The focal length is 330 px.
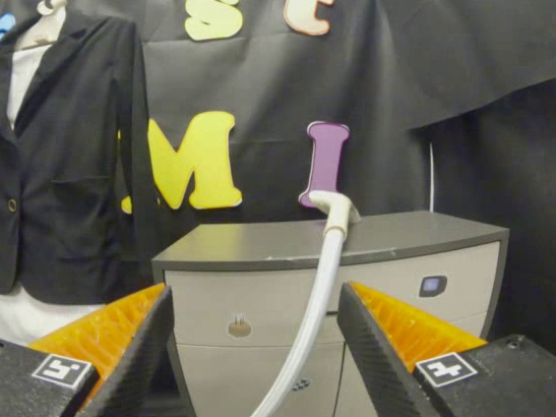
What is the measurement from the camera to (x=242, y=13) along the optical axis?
890mm

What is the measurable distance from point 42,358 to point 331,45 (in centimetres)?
112.7

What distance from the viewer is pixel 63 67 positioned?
1.492 ft

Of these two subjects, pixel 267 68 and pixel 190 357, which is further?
pixel 267 68

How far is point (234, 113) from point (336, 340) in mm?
768

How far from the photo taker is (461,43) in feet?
1.935

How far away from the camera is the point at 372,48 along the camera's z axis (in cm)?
94.7

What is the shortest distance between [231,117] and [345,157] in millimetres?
399

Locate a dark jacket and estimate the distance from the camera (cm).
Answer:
[47,156], 45.8 cm

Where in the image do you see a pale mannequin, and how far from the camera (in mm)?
(44, 26), 448 mm

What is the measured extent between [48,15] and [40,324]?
72.6cm

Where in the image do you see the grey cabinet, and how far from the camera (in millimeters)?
[235,300], 435 millimeters

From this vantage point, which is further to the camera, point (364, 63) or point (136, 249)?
point (364, 63)

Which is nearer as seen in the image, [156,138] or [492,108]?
[492,108]

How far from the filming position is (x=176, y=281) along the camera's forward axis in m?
0.430

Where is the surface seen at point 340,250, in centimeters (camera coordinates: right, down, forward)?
(7.8, 6.2, 40.8)

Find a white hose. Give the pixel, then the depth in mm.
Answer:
(301, 339), 344 mm

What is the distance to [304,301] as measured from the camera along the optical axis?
43.7 cm

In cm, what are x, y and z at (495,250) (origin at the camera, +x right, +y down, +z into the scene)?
(33.8, 9.0, 42.5)

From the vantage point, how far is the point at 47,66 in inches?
17.24

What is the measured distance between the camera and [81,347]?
0.087 m
